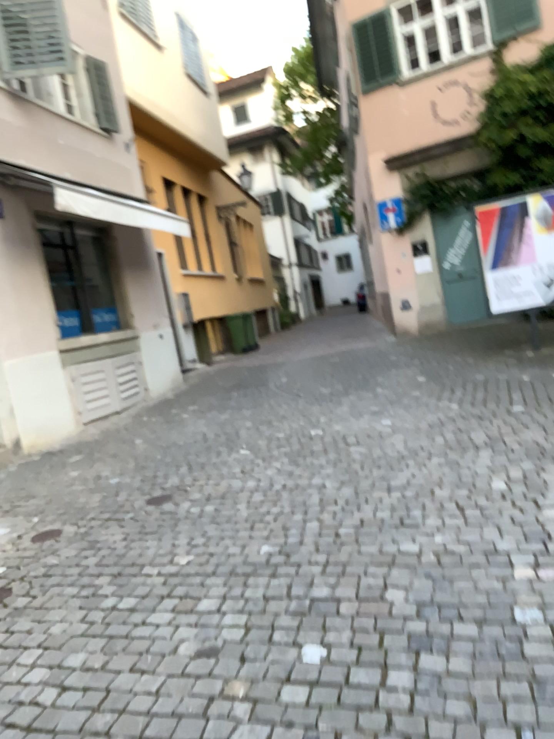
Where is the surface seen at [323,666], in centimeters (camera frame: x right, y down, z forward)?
(17, 108, 221)

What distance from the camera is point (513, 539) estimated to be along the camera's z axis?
3000mm

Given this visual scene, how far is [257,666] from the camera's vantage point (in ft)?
7.40

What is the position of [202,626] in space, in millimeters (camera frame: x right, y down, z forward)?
(-305, 1096, 2576)

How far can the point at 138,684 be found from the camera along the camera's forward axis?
2.25 metres

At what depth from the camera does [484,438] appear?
4.56 metres

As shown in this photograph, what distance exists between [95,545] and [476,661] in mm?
2300

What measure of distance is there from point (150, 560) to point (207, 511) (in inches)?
26.9

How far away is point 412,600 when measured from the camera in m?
2.57

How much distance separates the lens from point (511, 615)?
2.41 metres

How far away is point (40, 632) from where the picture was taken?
2.73 m

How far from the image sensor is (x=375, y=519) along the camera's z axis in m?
3.46

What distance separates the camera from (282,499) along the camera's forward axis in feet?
13.1

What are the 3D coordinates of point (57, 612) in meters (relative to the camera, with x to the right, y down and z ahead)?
(-1.01, 1.17, 2.90)

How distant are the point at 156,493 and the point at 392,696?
2729 millimetres
